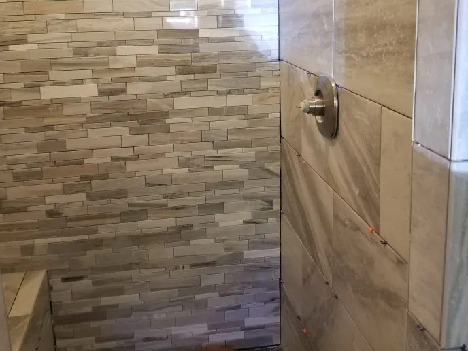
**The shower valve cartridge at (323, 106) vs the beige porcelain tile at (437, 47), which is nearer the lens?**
the beige porcelain tile

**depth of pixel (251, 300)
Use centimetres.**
253.2 centimetres

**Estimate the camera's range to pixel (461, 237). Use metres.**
1.270 metres

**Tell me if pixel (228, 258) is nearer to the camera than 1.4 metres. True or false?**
false

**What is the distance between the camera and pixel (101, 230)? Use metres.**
2.399 metres

